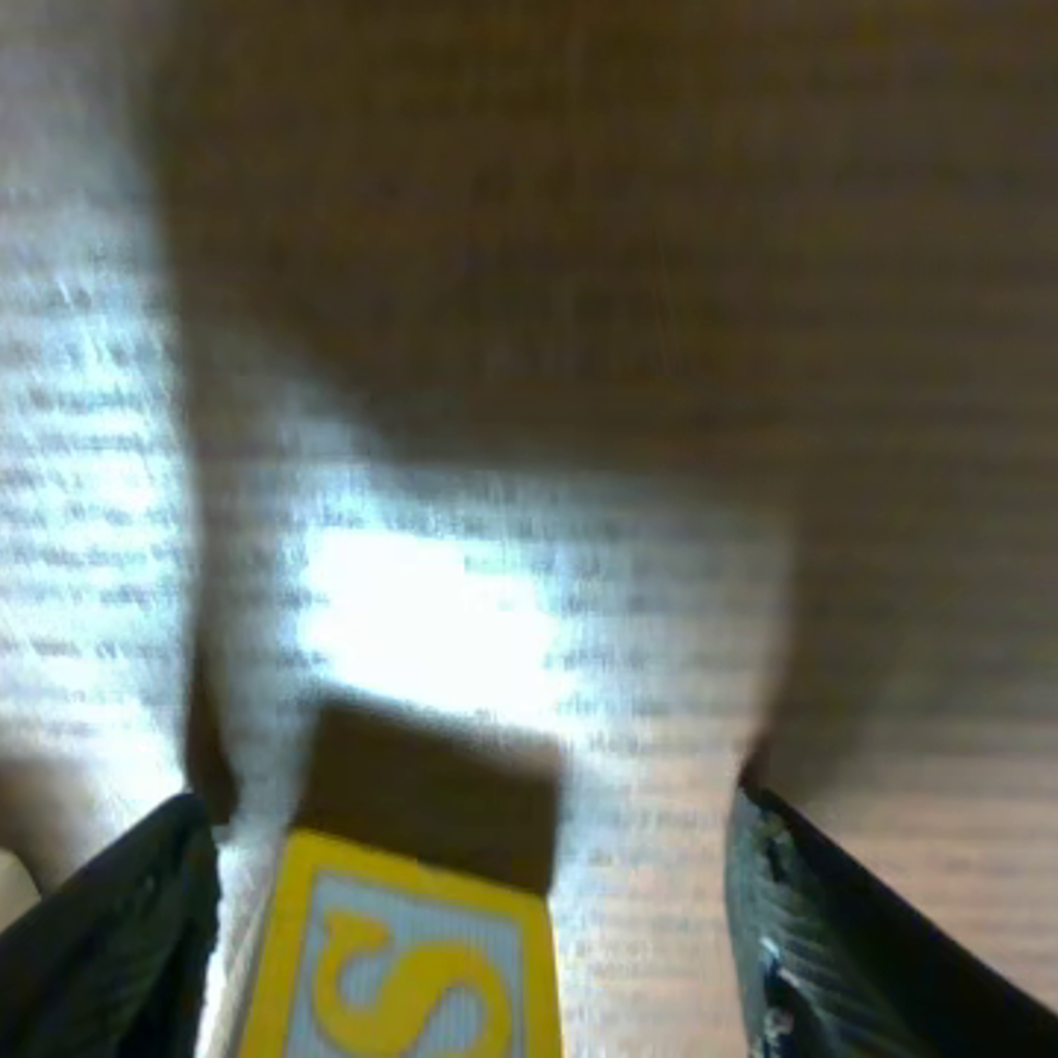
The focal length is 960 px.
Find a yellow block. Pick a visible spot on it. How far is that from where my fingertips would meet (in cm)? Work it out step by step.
Where the fingertips would meet: at (453, 875), depth ≈ 9.5 cm
Yellow block: at (409, 950), depth ≈ 9.2 cm
Forward = object depth − fingertip depth = 9.2 − 9.5 = -0.3 cm
Right of the fingertips ≈ -0.4 cm
Down from the fingertips ≈ 0.6 cm
Distance = √(forward² + right² + down²) = √((-0.3)² + (-0.4)² + 0.6²) = 0.8 cm
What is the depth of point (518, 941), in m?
0.10
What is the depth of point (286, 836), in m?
0.10
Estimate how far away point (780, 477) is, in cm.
7.6
